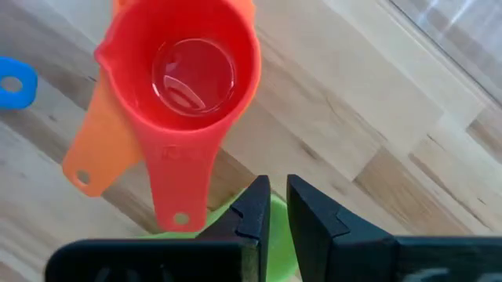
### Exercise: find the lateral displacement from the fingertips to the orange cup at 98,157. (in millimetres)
101 mm left to line up with the orange cup at 98,157.

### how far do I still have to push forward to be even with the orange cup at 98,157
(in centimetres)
Roughly 3.6 cm.

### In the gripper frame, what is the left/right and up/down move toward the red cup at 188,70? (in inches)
The alignment correction needed for the red cup at 188,70 in the gripper frame is 2.3 in left and 1.6 in up.

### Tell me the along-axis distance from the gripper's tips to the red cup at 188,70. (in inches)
3.5 in ahead.

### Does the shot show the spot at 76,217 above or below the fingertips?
The spot at 76,217 appears below the fingertips in the shot.

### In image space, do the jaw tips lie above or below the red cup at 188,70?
The jaw tips appear below the red cup at 188,70 in the picture.

